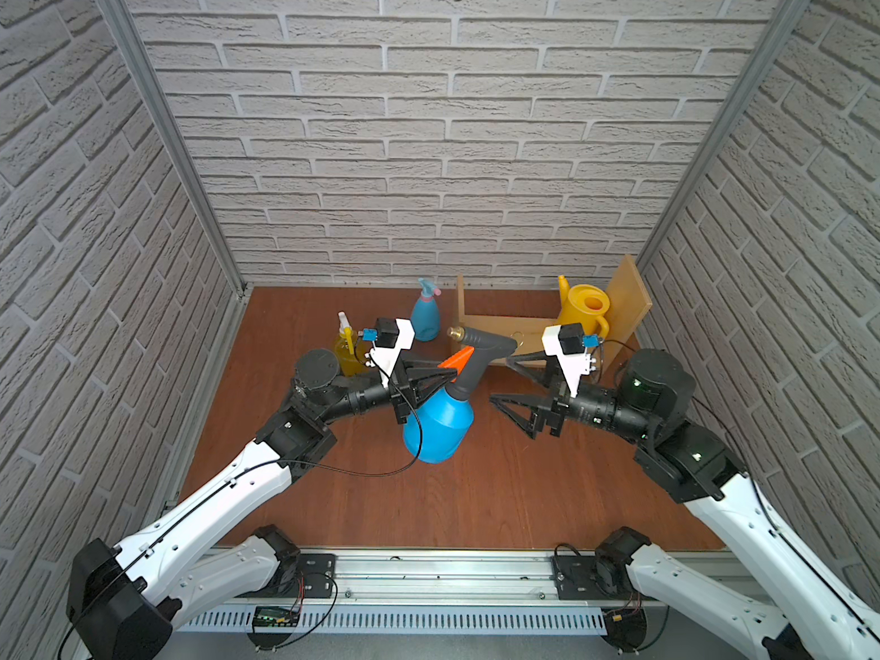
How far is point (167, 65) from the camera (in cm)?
80.8
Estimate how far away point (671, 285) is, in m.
1.072
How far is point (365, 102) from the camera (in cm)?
86.3
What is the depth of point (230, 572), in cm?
55.7
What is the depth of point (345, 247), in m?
1.162
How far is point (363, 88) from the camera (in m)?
0.838
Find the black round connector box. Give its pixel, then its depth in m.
(625, 626), 0.711 m
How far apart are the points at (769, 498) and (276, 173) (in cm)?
124.1
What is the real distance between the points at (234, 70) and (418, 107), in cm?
37.6
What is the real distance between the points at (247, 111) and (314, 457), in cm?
75.5
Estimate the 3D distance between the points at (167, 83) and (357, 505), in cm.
94.8
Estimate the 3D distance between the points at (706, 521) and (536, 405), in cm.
22.0
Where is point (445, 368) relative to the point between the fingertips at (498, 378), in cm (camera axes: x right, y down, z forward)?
-7.8, -1.6, -1.5
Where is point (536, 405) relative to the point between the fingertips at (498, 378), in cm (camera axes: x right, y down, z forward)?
3.0, 2.3, -8.4
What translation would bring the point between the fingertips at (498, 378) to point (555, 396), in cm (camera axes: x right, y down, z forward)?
5.8, 1.4, -7.4
